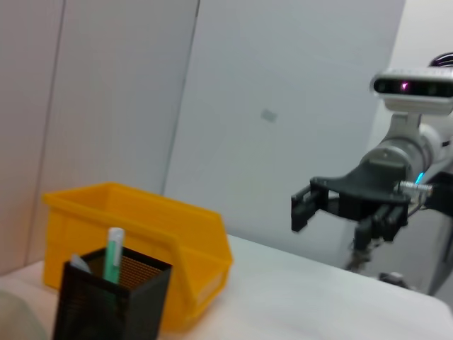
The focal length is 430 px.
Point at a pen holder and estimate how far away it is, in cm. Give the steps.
Position in the image: (100, 309)
Endpoints: (60, 293), (165, 293)
Apparent size = 165 − 60 = 105 px
Actual size ≈ 9.5 cm
Distance from the camera = focal length × actual size / apparent size = 430 × 9.5 / 105 = 38.9 cm
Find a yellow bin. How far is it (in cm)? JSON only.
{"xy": [203, 261], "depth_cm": 60.2}
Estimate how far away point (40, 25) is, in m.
0.51
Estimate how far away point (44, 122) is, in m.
0.55
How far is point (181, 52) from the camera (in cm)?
89.0
